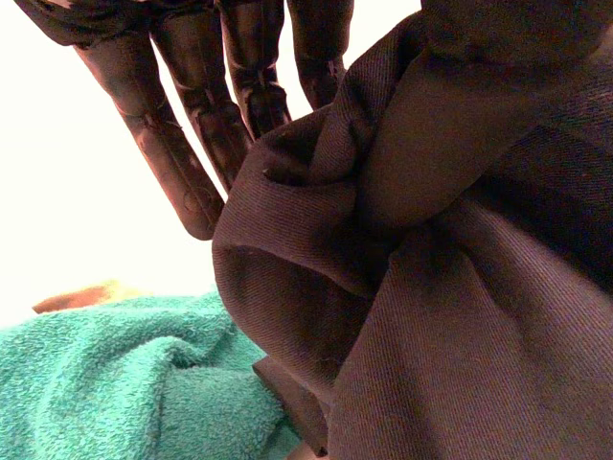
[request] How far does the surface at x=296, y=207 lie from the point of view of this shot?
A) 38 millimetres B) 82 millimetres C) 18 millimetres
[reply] B
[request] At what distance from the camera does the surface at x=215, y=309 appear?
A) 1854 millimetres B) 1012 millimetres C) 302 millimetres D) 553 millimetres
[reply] C
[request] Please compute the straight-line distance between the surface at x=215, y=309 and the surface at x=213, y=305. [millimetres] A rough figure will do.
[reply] 6 millimetres
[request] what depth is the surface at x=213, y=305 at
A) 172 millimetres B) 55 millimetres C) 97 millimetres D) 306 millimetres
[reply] D
